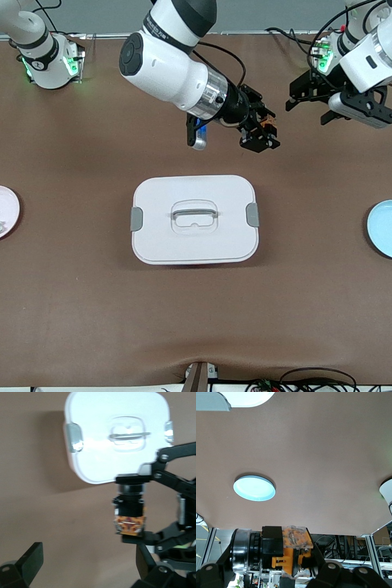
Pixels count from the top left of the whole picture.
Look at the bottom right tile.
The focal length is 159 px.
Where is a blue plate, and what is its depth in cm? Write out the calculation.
Location: (255, 487)
Edge pixels: (233, 485), (275, 490)
Size in the image = sqrt((275 - 233)^2 + (490 - 485)^2) = 42 px
Real size: about 18.3 cm
Distance from the camera = focal length * real size / size in the image = 159 * 18.3 / 42 = 69.3 cm
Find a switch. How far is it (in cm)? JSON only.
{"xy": [278, 553], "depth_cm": 12.1}
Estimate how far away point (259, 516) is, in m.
0.96
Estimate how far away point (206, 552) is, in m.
1.07
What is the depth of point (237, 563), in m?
0.12
